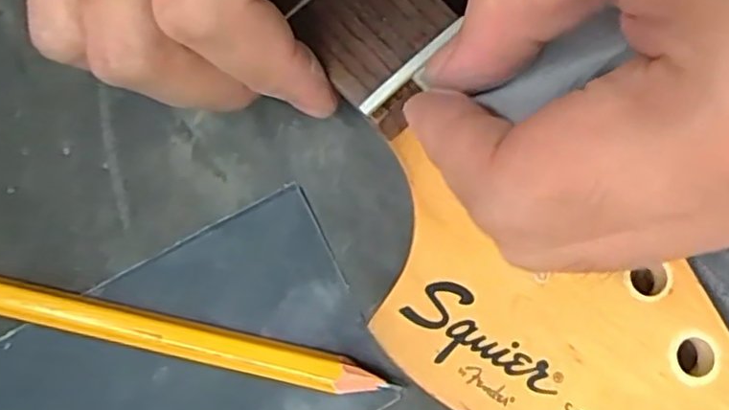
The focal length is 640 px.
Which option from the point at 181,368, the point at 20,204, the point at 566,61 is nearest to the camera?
the point at 566,61

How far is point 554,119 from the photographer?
0.11 metres

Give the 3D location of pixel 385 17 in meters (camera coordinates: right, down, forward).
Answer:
(0.007, -0.054, 0.182)

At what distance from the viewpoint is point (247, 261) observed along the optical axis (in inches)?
8.09

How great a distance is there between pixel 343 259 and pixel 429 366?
4.3 cm

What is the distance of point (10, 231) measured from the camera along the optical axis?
0.718 ft

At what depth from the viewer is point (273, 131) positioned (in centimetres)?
21.2

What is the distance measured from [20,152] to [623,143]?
0.19 meters

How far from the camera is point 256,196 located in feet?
0.69

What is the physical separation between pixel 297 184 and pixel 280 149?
1.3 cm

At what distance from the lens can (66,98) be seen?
22.6 cm

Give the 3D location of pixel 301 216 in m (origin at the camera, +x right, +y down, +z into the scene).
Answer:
(-0.018, 0.003, 0.205)

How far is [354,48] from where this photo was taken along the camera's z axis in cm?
18.3

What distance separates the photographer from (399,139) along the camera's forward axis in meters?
0.18

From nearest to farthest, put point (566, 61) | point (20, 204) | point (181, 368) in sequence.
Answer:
point (566, 61) → point (181, 368) → point (20, 204)

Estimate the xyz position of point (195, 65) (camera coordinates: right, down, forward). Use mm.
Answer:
(-42, -37, 174)

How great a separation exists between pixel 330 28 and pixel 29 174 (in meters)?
0.11

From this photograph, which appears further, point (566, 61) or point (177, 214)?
point (177, 214)

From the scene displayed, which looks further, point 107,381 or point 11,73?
point 11,73

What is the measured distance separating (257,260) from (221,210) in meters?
0.02

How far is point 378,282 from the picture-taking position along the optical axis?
198mm

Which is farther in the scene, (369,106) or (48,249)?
(48,249)

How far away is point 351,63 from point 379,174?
3.9cm
